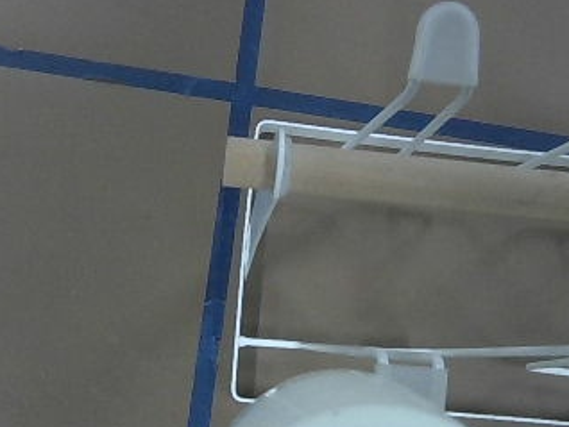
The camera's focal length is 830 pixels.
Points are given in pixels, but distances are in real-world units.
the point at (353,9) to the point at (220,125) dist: 9.0 centimeters
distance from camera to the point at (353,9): 42.5 centimeters
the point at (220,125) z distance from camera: 40.5 centimeters
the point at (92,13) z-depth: 41.3 centimeters
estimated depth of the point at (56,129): 39.8 centimeters
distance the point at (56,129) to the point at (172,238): 7.5 centimeters
